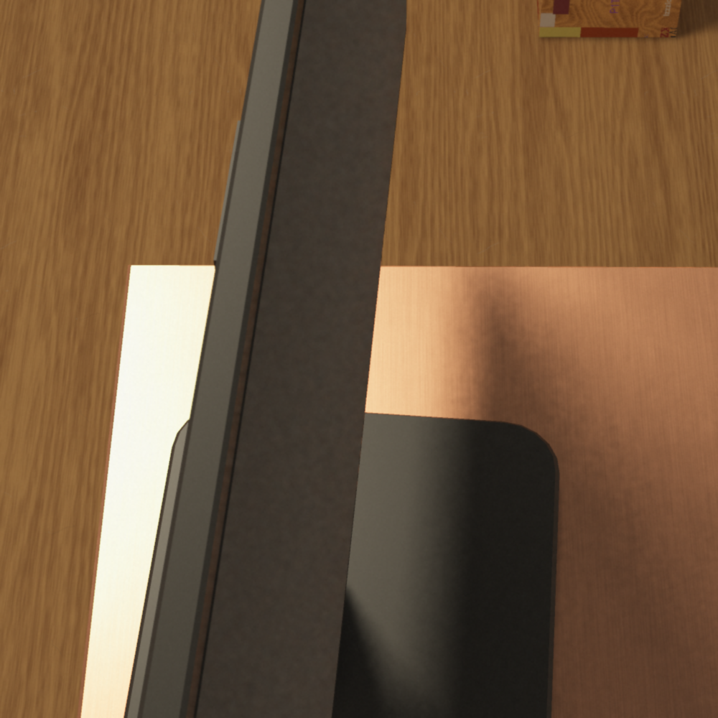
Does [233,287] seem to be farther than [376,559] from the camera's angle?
No

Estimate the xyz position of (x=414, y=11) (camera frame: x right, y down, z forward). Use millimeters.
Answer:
(67, -415, 2292)

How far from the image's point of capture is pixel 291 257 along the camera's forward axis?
43.0 centimetres

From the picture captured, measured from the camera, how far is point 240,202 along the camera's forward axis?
37.9 centimetres

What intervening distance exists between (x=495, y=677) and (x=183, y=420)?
189 millimetres

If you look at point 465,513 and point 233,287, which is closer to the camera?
point 233,287

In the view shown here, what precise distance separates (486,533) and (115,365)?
3.997 ft

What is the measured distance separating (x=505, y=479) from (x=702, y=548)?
89 millimetres

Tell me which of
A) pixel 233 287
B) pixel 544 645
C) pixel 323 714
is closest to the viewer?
pixel 233 287

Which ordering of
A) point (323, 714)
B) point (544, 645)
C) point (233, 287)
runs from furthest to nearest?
1. point (544, 645)
2. point (323, 714)
3. point (233, 287)

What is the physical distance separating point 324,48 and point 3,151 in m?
1.744

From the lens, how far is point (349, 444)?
66.4cm

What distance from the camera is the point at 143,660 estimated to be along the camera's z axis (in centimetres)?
77.7

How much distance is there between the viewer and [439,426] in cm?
84.3

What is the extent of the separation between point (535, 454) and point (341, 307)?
26.6 centimetres

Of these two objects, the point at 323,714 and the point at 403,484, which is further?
the point at 403,484

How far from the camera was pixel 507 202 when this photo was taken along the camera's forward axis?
6.930 ft

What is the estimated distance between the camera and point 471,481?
82.6 cm

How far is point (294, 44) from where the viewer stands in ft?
1.353

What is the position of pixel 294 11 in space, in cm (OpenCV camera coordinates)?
(-1.4, -7.5, 41.1)

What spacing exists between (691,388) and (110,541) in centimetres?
26.8

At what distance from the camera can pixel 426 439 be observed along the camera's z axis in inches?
33.03

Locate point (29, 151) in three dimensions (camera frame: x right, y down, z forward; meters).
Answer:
(-0.373, -0.235, 2.167)
